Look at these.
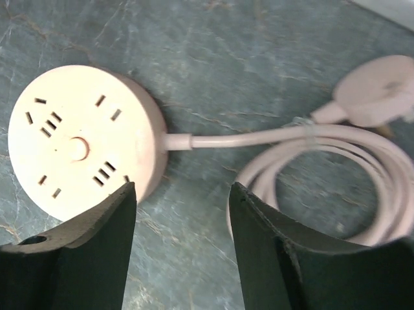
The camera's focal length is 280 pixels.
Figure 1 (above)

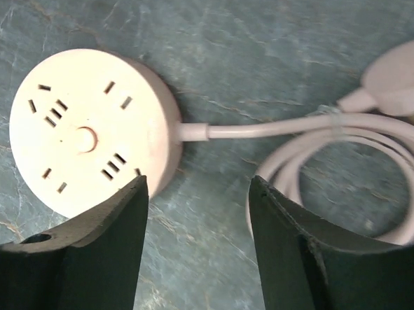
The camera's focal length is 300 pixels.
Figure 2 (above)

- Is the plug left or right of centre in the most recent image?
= right
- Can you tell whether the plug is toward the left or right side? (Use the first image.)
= right
